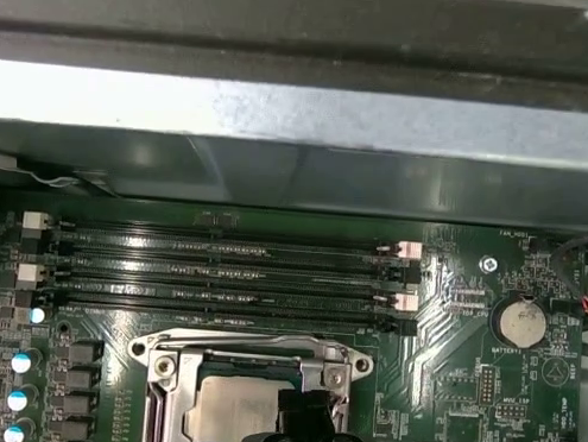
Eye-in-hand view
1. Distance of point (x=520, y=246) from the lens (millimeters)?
208 mm
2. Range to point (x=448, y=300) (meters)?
0.204 m
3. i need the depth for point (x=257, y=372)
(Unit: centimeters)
19.1 cm
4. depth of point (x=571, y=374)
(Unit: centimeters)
20.6 cm
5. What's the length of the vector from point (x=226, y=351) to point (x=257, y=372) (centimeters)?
1.5 cm
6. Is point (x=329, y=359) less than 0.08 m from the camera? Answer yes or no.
No
